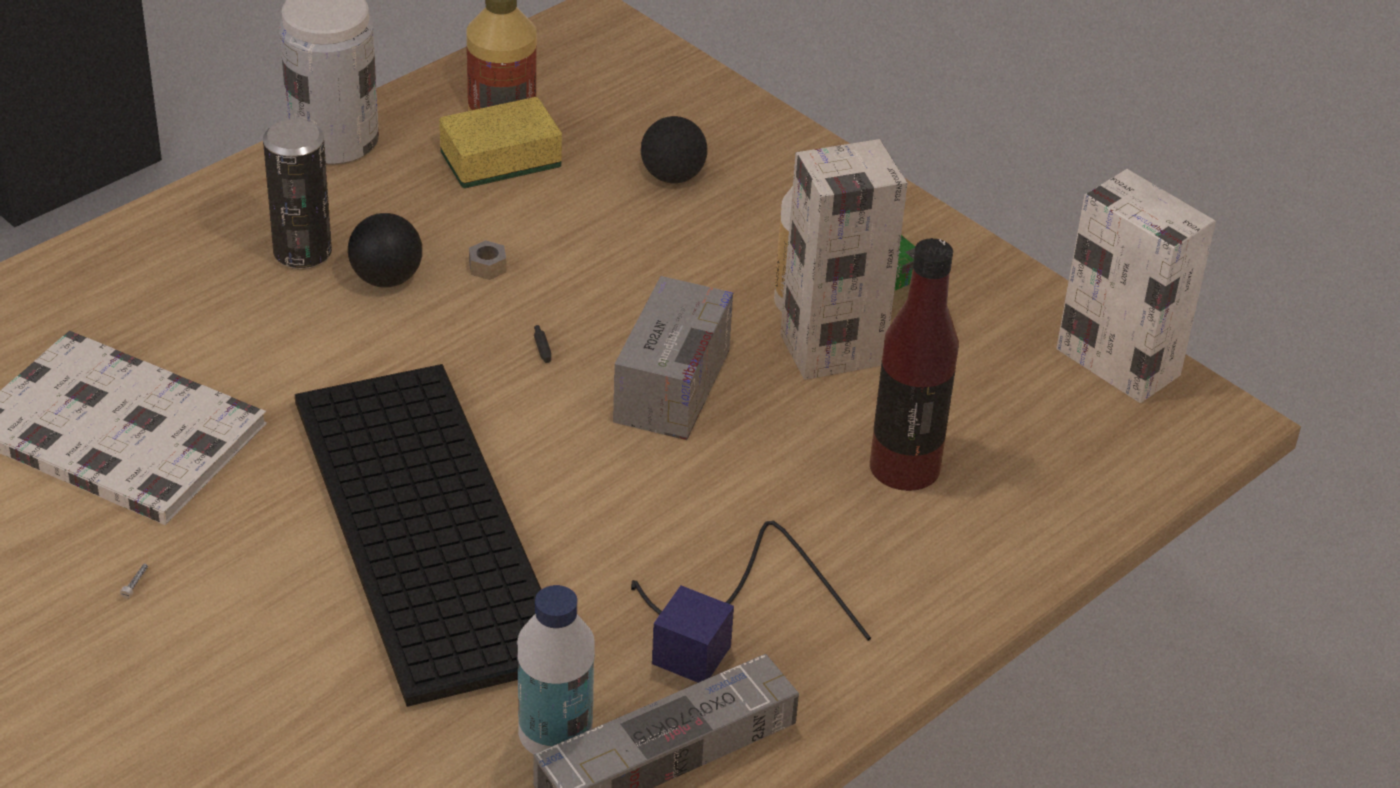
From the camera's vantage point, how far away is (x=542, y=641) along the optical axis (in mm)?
1755

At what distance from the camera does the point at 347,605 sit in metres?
1.930

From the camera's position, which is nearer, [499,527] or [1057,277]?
[499,527]

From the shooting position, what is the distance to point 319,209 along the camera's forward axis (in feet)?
7.216

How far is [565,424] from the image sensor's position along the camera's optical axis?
2097 mm

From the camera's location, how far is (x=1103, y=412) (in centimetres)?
213.9

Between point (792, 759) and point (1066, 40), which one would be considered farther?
point (1066, 40)

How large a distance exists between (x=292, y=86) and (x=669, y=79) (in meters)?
0.395

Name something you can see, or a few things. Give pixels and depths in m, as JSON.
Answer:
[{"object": "bottle", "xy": [500, 56], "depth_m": 2.347}]

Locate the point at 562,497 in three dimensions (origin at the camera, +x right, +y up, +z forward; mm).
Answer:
(-113, -85, 2031)

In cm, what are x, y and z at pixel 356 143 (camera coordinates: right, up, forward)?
(-32.6, 23.7, 234.4)

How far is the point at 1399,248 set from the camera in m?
3.549

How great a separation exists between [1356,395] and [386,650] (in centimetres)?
181.1

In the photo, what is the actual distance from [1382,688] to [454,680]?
1449 millimetres

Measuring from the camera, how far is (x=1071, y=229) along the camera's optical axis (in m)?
3.549

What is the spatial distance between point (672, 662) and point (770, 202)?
60.5cm

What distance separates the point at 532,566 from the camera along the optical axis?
6.466ft

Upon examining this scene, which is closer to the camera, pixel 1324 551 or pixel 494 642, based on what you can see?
pixel 494 642
